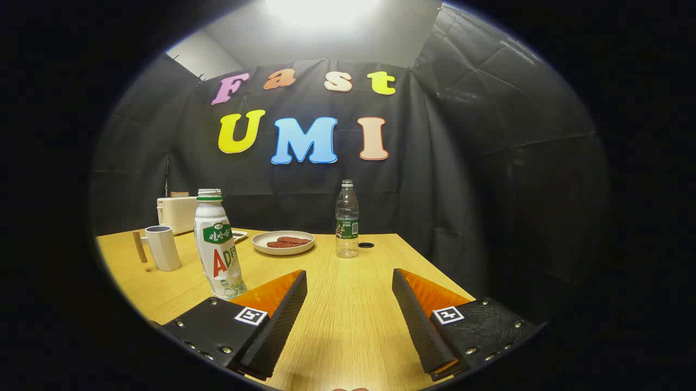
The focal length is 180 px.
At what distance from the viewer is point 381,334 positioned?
0.148 m

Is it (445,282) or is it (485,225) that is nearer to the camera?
(445,282)

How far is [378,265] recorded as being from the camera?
15.28 inches

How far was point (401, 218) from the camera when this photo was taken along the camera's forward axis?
0.948 m

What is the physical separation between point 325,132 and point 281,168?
321 millimetres

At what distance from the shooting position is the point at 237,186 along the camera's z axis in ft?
2.794

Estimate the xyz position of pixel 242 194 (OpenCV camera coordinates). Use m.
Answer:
(-0.610, -0.052, 0.856)

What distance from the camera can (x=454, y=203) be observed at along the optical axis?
704mm

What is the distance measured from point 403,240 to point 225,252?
0.548m

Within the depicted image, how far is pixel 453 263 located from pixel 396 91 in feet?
3.902

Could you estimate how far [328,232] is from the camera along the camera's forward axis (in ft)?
2.968

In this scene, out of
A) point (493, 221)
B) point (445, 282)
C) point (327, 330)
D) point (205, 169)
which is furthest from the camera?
point (205, 169)

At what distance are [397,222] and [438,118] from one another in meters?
0.698

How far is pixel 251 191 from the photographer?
2.819 ft

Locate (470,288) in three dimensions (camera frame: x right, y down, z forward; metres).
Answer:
(0.493, 0.417, 0.543)

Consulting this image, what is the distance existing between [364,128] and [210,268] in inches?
38.32

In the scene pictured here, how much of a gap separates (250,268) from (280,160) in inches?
27.74

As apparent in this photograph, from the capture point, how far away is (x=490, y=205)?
51.9 cm

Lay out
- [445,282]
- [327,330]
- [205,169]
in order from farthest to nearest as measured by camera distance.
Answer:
[205,169], [445,282], [327,330]

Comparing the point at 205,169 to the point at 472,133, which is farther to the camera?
the point at 205,169

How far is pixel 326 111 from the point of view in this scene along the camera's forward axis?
886 mm

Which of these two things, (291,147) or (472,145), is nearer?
(472,145)

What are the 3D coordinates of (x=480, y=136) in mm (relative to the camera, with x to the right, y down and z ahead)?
(489, -292, 509)
